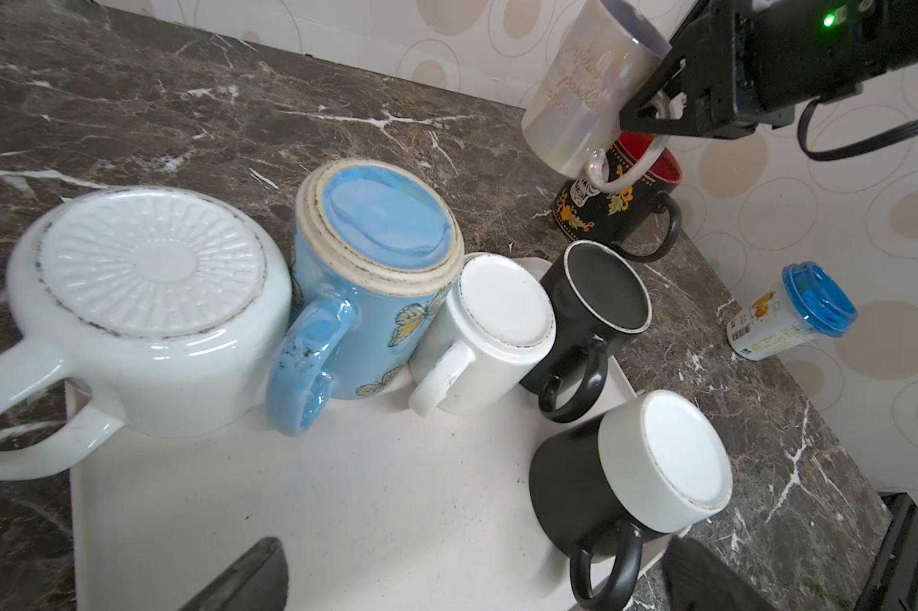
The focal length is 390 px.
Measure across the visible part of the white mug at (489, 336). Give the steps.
Actual span ≈ 10.7 cm
Edges: (448, 411), (526, 270)
Span in pixels = √((526 - 448)² + (411 - 270)²) = 161 px
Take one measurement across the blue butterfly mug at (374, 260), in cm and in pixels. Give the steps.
Actual span ≈ 13.2 cm
Edges: (353, 399), (389, 165)
Span in pixels = √((389 - 353)² + (399 - 165)²) = 237 px
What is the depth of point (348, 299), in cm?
17.3
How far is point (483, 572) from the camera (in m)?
0.237
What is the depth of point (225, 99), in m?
0.341
